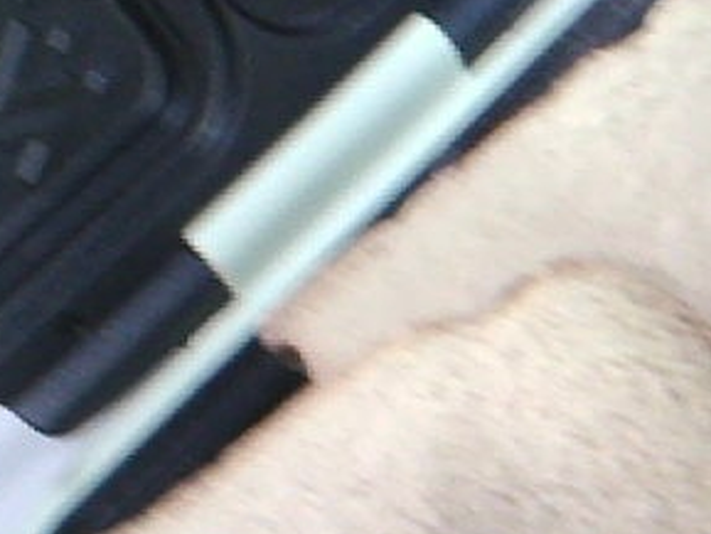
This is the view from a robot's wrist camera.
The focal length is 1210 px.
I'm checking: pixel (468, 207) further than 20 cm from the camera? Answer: Yep.
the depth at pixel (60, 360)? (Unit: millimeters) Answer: Approximately 268 mm.
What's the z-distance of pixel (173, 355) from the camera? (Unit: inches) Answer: Approximately 11.1 in.
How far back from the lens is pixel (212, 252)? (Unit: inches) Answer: Approximately 10.9 in.
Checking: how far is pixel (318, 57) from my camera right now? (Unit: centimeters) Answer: Approximately 27.5 cm.
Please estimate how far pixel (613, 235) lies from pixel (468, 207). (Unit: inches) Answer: Approximately 1.3 in.
